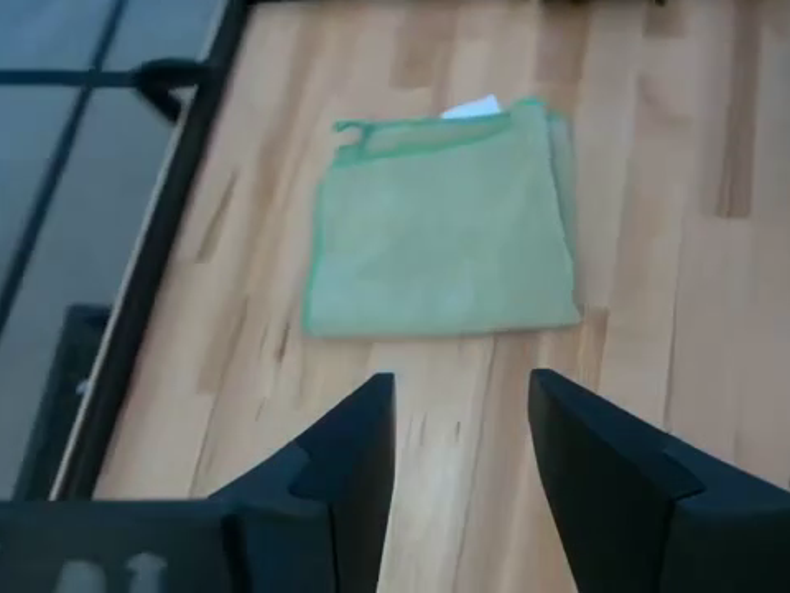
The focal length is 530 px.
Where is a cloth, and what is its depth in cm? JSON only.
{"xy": [446, 208], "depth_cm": 44.7}
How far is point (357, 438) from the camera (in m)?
0.07
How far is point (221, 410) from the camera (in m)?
0.45
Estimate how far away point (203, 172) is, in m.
0.53
